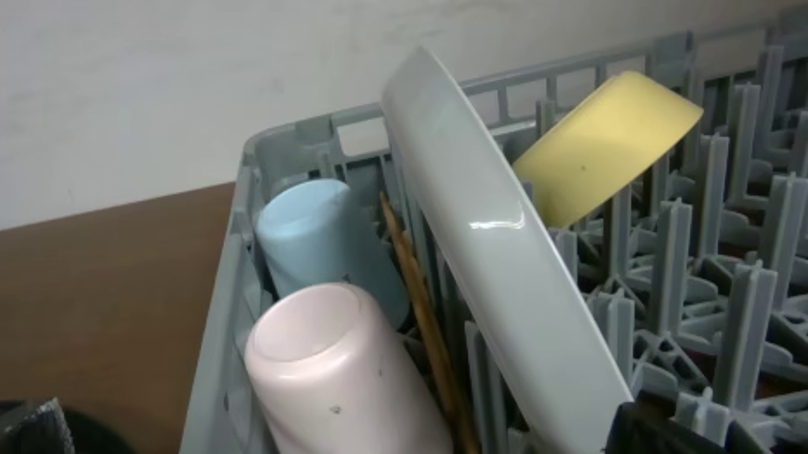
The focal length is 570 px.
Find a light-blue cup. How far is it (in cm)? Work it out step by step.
Position in the image: (323, 246)
Edge pixels: (278, 290), (379, 240)
Apparent size = sqrt((379 - 278)**2 + (290 - 240)**2) = 113 px
Physical size ~ 6.3 cm
Depth = focal length * physical size / apparent size = 570 * 6.3 / 113 = 31.8 cm
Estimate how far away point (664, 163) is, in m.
0.373
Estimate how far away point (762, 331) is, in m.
0.225
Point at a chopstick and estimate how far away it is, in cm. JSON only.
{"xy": [456, 408], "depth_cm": 26.9}
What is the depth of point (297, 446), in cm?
21.7
